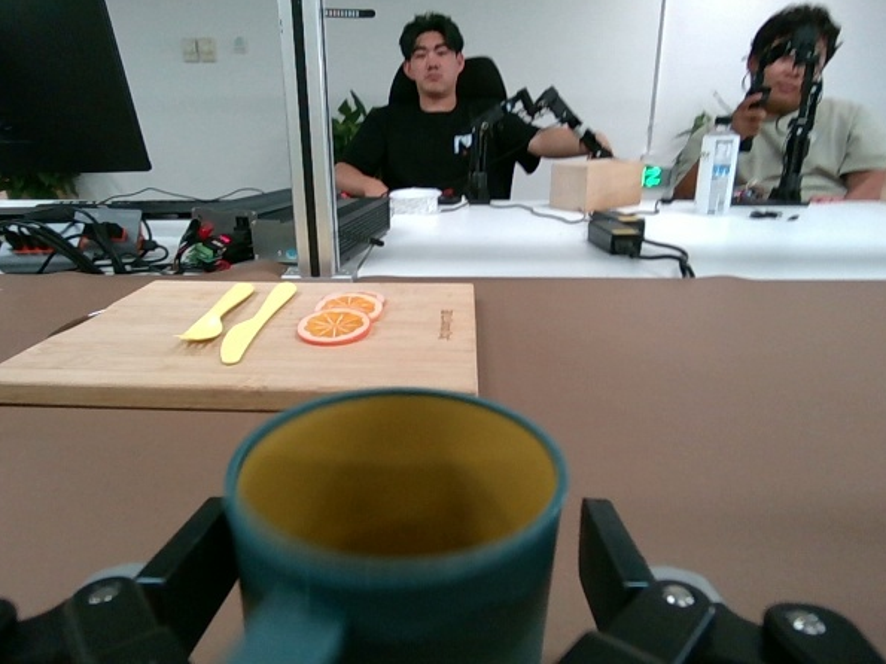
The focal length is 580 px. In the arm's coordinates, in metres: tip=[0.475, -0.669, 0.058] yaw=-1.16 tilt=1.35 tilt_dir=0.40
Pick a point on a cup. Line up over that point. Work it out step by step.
Cup: pixel (396, 523)
Going straight down, the gripper lands at: (409, 561)
Offset right in the picture ~ -0.004 m
Offset up in the picture ~ 0.007 m
Picture right, in the arm's axes = (cos(yaw), sin(yaw)) = (cos(-1.16), sin(-1.16)) = (0.399, -0.917)
Picture up, in the arm's axes = (-sin(yaw), cos(yaw)) = (0.917, 0.399)
Move = offset right * picture right + offset up * picture up = -0.004 * (0.399, -0.917) + 0.007 * (0.917, 0.399) = (0.005, 0.006) m
Goal = tip + move = (0.475, -0.669) + (0.005, 0.006) = (0.480, -0.663) m
Distance to move = sqrt(0.005**2 + 0.006**2) = 0.008 m
Lined up before moving (within 0.02 m)? 0.008 < 0.02, so yes
